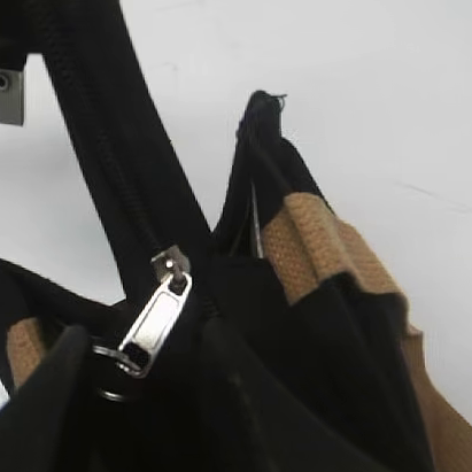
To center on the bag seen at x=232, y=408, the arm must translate right.
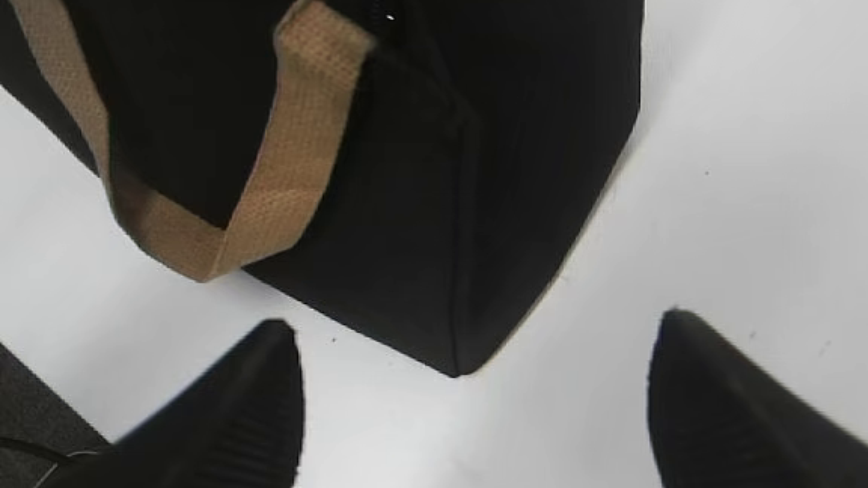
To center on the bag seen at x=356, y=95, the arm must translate left.
